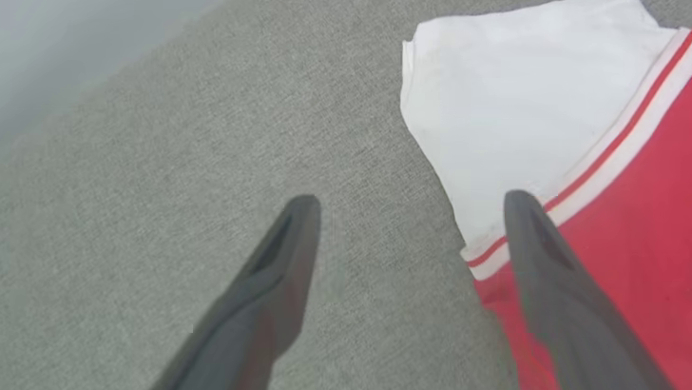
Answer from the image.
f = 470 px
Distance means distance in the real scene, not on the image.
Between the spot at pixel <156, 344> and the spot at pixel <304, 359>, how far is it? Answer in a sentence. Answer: A string stretched from the spot at pixel <304, 359> to the spot at pixel <156, 344> would measure 7.6 centimeters.
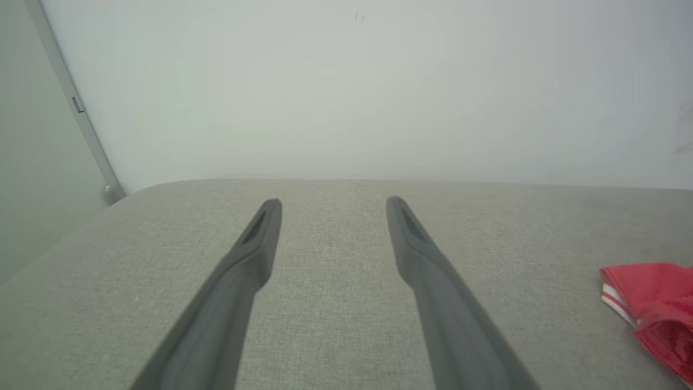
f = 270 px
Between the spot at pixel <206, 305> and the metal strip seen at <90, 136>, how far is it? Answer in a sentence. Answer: A string stretched from the metal strip seen at <90, 136> to the spot at pixel <206, 305> would measure 87.1 centimeters.
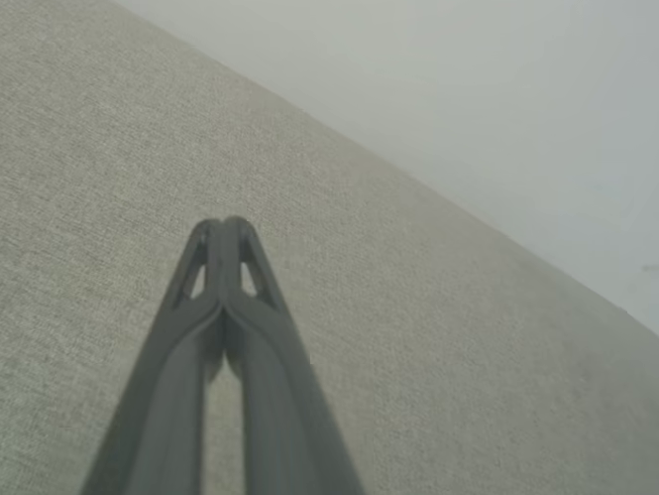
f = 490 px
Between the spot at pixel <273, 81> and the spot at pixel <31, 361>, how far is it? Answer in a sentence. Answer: A string stretched from the spot at pixel <31, 361> to the spot at pixel <273, 81> would measure 55.5 centimeters.
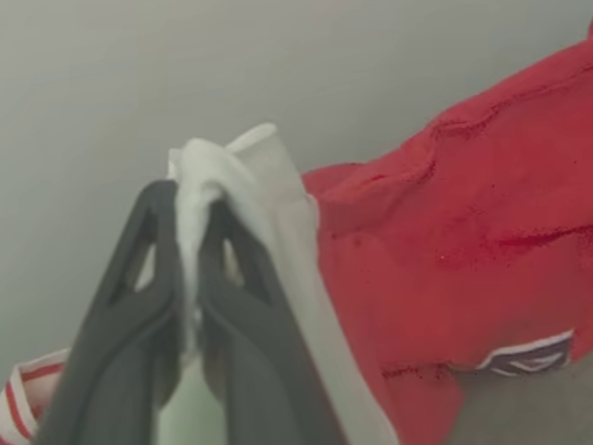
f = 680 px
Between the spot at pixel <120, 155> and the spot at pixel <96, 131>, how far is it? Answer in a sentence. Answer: A string stretched from the spot at pixel <96, 131> to the spot at pixel <120, 155> would measure 2.3 centimeters.
